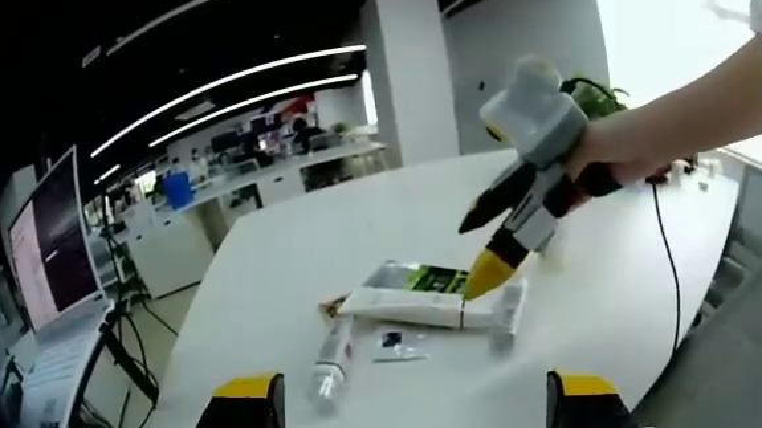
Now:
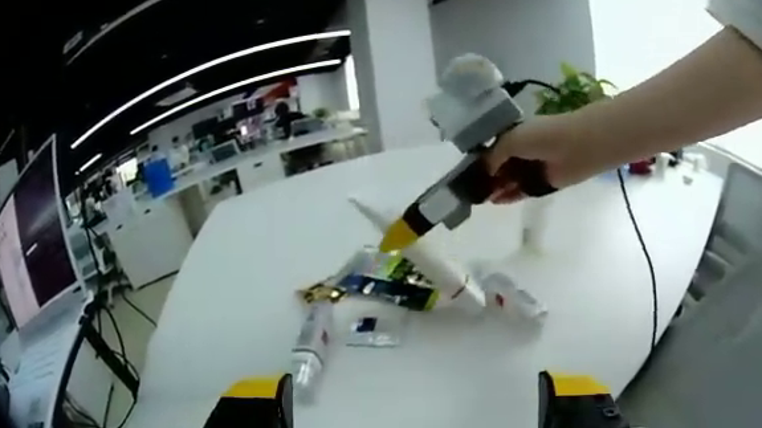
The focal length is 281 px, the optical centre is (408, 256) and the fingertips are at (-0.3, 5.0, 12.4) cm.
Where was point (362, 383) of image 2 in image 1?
[385, 396]
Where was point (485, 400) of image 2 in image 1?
[507, 410]
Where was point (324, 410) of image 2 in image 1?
[344, 421]
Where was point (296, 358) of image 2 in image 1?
[318, 370]
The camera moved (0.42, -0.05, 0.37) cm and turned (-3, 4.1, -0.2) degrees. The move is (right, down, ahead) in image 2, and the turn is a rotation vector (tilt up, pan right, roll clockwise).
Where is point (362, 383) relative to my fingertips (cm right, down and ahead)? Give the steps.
In image 1: (385, 396)
Lens distortion: small
Corrected for the turn = (385, 396) rotated by (3, -4.1, 0.2) degrees = (365, 379)
Parallax in y = 379 - 383 = -4 px, too small to triangulate
Depth ≈ 24.9 cm
Right of the camera ≈ -4.4 cm
Down from the camera ≈ 12.3 cm
Offset = (right, down, depth) - fingertips = (-4.4, 12.3, 24.9) - (-0.3, 5.0, 12.4) = (-4.1, 7.3, 12.5) cm
If I closed now, would that point be between the fingertips? no
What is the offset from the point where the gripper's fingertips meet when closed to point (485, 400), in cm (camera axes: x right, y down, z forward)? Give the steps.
In image 1: (507, 410)
Lens distortion: too large to triangulate
Depth ≈ 21.8 cm
Right of the camera ≈ 6.8 cm
Down from the camera ≈ 12.7 cm
Offset = (right, down, depth) - fingertips = (6.8, 12.7, 21.8) - (-0.3, 5.0, 12.4) = (7.1, 7.7, 9.4) cm
If I closed now, would that point be between the fingertips? no
